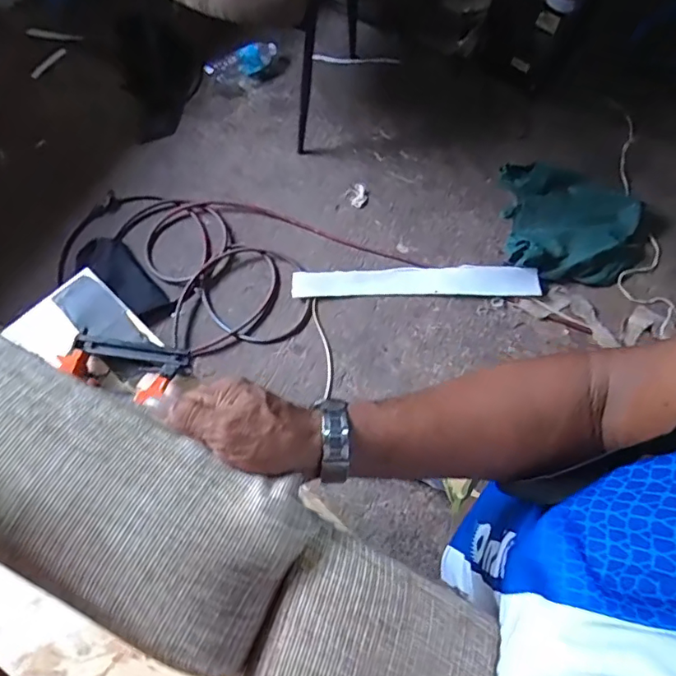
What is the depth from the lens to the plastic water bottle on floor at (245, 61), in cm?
171.7
